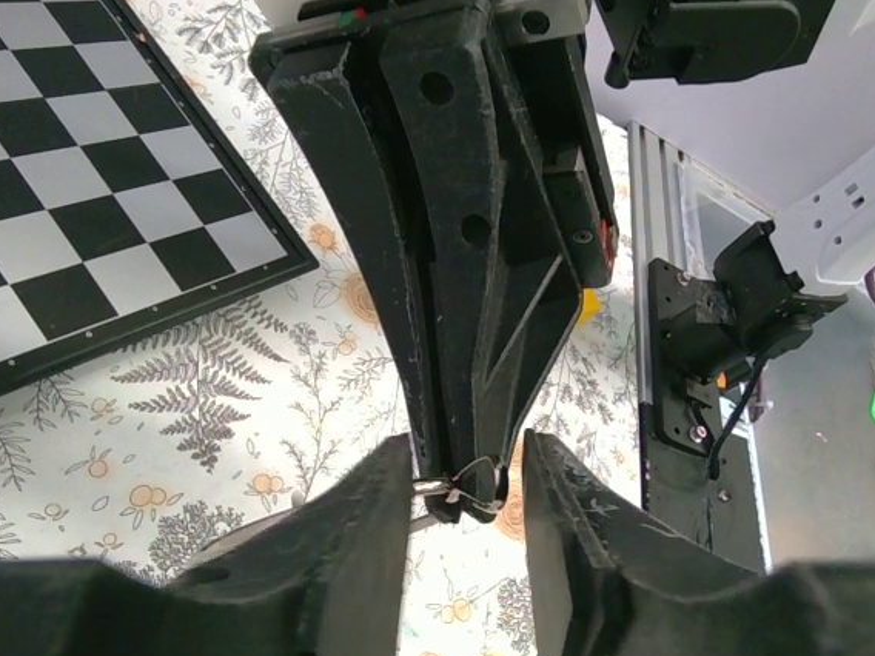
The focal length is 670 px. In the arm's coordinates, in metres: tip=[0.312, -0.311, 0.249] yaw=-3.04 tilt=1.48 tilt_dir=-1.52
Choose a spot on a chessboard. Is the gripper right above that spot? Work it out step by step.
Chessboard: pixel (50, 214)
Where the gripper would land: (417, 491)
Error right in the picture ≈ -0.147 m
Error up in the picture ≈ 0.190 m
Picture right, in the arm's axes = (cos(yaw), sin(yaw)) = (cos(-3.04), sin(-3.04)) = (-0.995, -0.101)
Picture up, in the arm's axes = (-sin(yaw), cos(yaw)) = (0.101, -0.995)
Move = error right × picture right + error up × picture up = -0.147 × (-0.995, -0.101) + 0.190 × (0.101, -0.995) = (0.165, -0.174) m
Target = tip + move = (0.312, -0.311) + (0.165, -0.174) = (0.477, -0.485) m
Length of the move = √(0.165² + (-0.174)²) = 0.240 m
Lined up (within 0.02 m)? 0.240 ≥ 0.02, so no
